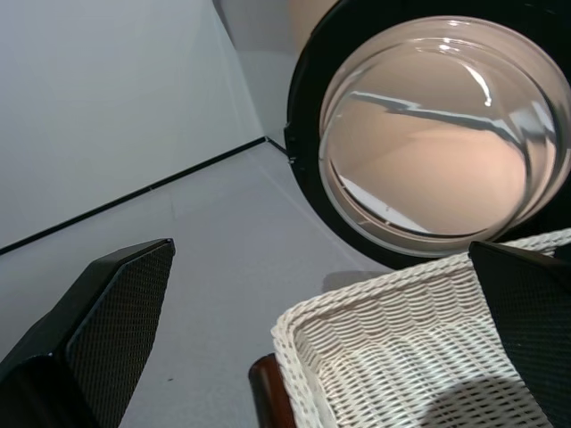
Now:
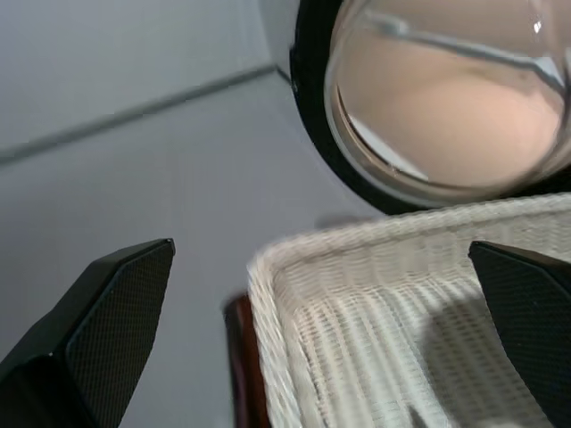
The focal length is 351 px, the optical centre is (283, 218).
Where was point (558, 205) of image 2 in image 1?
[540, 244]
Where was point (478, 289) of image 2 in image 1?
[484, 328]
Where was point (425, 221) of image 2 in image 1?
[423, 270]
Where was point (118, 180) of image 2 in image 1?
hidden
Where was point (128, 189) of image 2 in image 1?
hidden
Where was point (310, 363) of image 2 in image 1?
[337, 416]
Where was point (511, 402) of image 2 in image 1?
out of view
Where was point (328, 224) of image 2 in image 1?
[335, 282]
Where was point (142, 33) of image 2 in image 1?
[143, 122]
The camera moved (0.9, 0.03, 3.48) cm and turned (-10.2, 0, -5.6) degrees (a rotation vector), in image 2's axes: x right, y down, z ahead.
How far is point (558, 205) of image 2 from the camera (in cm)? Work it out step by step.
In image 1: (540, 244)
Lens distortion: small
With the camera's turn undone = (540, 244) rotated by (10.2, 0, 5.6) degrees = (538, 206)
Shift in x = 538 - 558 = -20 px
Pixels from centre = 538 - 283 = 255 px
Depth = (focal length × move right - pixels from centre × move ahead) / shift = (351 × 0.9 - 255 × 3.48) / (-20) = (315.9 - 887.4) / (-20) = -571.5 / (-20) = 28.6 cm
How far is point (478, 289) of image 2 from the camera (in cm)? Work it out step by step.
In image 1: (484, 328)
Lens distortion: small
With the camera's turn undone = (484, 328) rotated by (10.2, 0, 5.6) degrees = (467, 280)
Shift in x = 467 - 478 = -11 px
Pixels from centre = 467 - 283 = 184 px
Depth = (focal length × move right - pixels from centre × move ahead) / shift = (351 × 0.9 - 184 × 3.48) / (-11) = (315.9 - 640.32) / (-11) = -324.42 / (-11) = 29.5 cm
